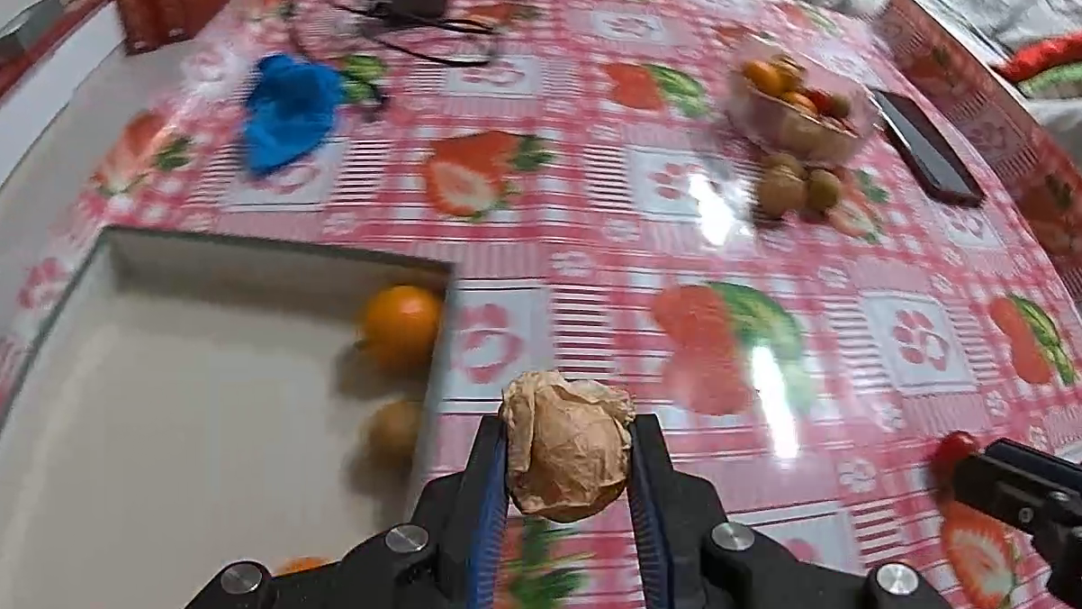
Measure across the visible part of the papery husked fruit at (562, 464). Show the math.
True span ≈ 3.1 cm
Opposite edges: (558, 522), (570, 380)
Apparent span = √((570 − 558)² + (522 − 380)²) = 143 px
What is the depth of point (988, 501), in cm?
14.2
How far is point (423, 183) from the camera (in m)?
0.31
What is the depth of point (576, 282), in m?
0.27
